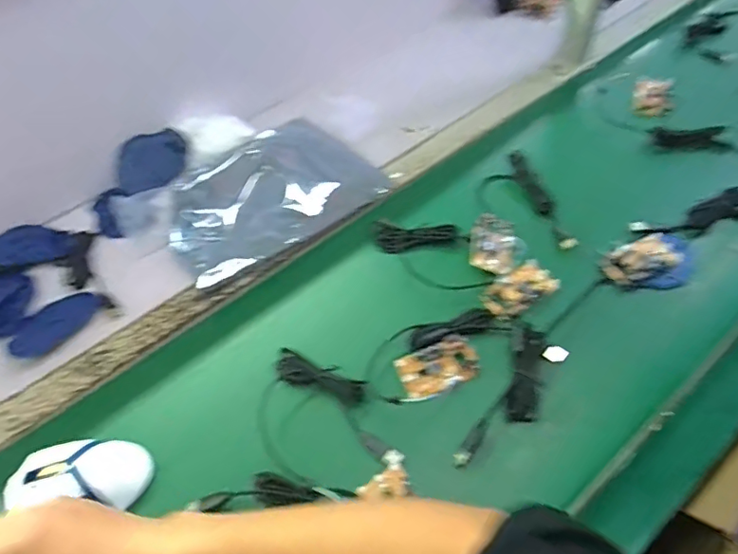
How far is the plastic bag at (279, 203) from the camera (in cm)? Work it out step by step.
Edges: (172, 250), (352, 148)
Real size ≈ 26.3 cm
Size in the image = √((352 − 172)² + (250 − 148)²) = 207 px
Focal length ≈ 540 px
Depth = focal length × real size / size in the image = 540 × 26.3 / 207 = 68.6 cm
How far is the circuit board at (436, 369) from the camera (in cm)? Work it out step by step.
Edges: (401, 384), (477, 353)
Real size ≈ 8.2 cm
Size in the image = √((477 − 401)² + (384 − 353)²) = 82 px
Depth = focal length × real size / size in the image = 540 × 8.2 / 82 = 54.0 cm
